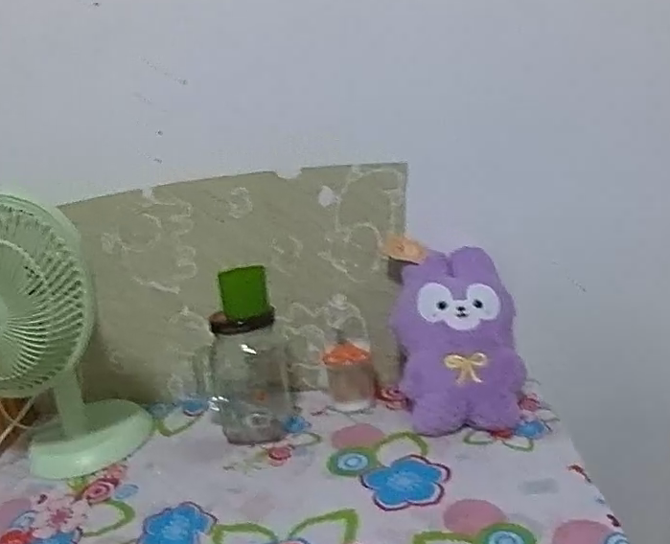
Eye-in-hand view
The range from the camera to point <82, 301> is 0.553 meters.
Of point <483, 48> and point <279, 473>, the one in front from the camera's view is point <279, 473>.
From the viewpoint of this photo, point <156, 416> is 0.729 meters away.
